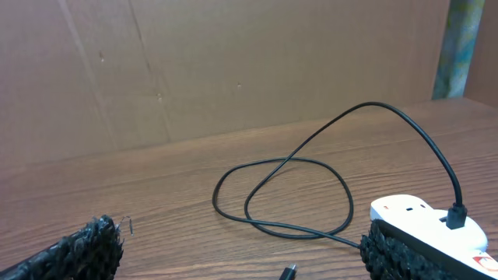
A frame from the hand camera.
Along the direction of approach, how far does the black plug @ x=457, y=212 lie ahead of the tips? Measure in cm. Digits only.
4.6

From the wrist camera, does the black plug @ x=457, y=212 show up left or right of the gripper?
right

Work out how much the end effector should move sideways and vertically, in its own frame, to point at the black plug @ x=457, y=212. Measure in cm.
right: 12.5, down: 3.0

